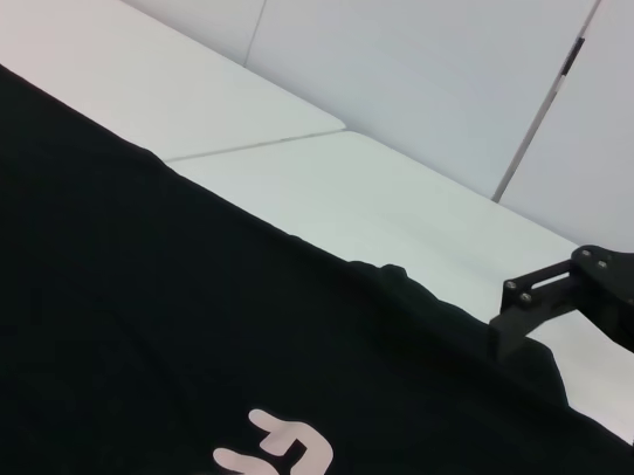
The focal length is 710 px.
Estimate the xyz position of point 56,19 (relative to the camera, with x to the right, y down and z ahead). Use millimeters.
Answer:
(-302, -254, 831)

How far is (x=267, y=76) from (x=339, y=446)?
2.318 feet

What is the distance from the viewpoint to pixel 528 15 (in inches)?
31.80

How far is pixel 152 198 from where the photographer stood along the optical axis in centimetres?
51.0

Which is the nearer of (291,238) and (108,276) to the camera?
(108,276)

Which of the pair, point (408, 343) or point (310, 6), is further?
point (310, 6)

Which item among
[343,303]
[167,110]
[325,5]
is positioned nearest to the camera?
[343,303]

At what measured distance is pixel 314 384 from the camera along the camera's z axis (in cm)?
38.6

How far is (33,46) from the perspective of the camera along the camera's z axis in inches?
28.20

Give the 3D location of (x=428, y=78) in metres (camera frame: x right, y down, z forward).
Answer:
(0.136, -0.194, 0.874)

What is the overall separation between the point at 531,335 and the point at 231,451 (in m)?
0.31

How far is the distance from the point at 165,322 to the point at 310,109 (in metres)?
0.57

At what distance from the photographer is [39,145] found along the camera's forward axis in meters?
0.52

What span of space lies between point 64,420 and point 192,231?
0.21 m

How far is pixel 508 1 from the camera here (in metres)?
0.81

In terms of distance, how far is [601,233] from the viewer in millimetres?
826

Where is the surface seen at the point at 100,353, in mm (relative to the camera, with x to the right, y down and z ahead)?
(-105, 56, 345)

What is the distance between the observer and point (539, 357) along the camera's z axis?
505 millimetres

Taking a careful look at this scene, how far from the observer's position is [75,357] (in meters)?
0.34

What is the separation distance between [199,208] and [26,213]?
0.13 metres

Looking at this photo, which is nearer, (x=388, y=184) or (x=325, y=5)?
(x=388, y=184)

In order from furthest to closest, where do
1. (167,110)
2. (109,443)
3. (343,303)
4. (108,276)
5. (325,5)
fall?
(325,5), (167,110), (343,303), (108,276), (109,443)

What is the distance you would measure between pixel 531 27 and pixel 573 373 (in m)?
0.44
